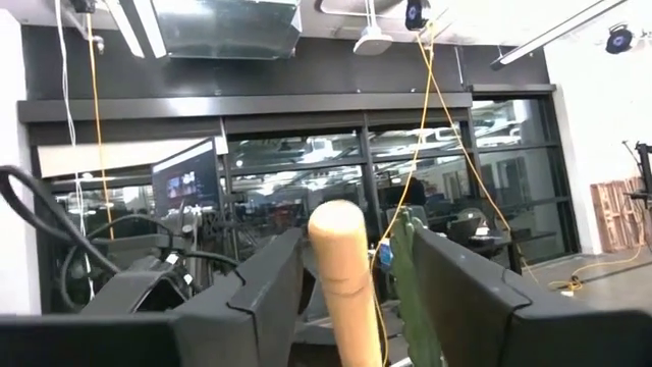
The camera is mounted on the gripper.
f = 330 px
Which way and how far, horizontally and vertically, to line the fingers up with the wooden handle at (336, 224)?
0.9 centimeters to the left and 1.1 centimeters up in the end effector's frame.

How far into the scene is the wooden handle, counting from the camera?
Estimated at 9.5 centimeters.

